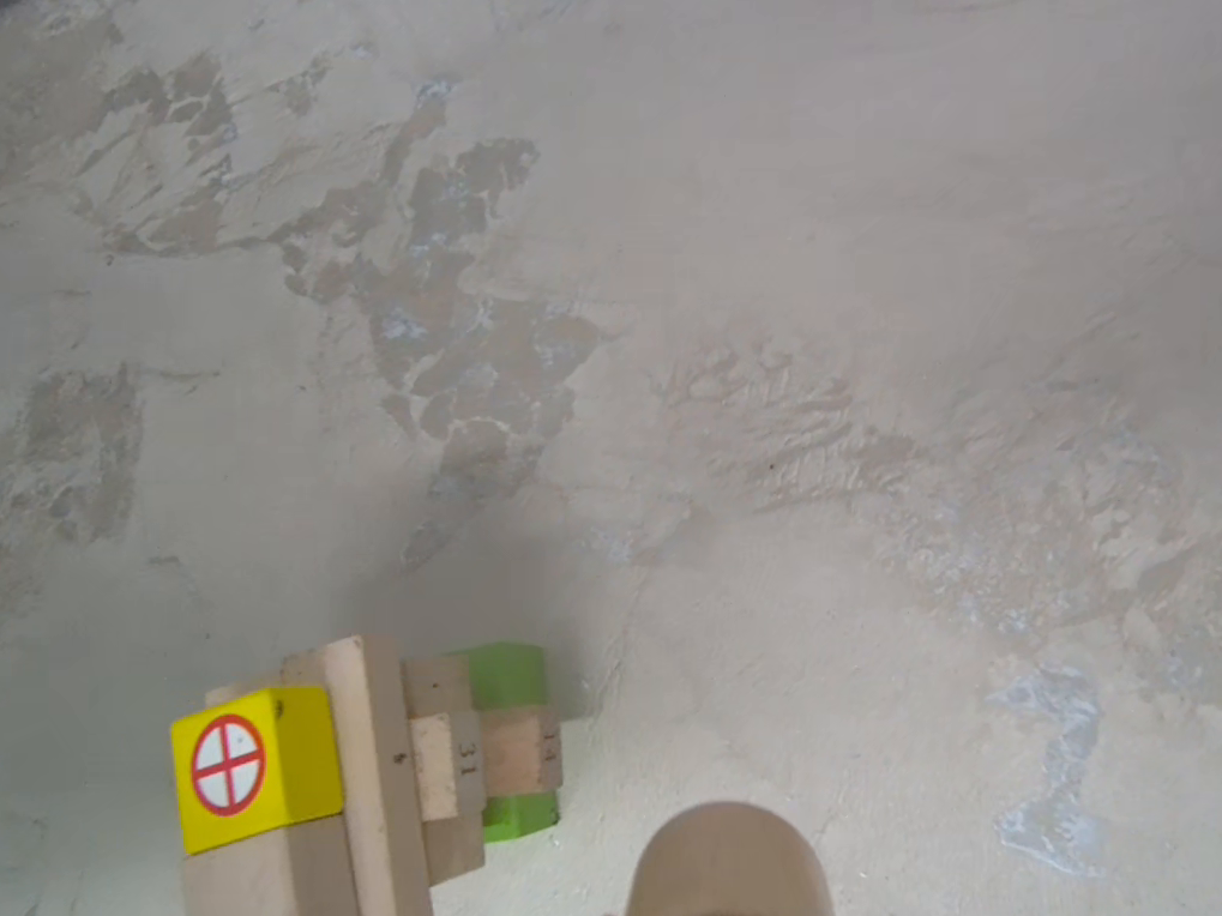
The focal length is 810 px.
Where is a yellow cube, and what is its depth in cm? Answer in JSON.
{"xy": [256, 753], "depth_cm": 18.3}
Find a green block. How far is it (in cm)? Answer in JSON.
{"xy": [504, 668], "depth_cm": 28.2}
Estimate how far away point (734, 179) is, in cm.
31.1
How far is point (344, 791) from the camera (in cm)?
19.6
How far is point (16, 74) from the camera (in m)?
0.436
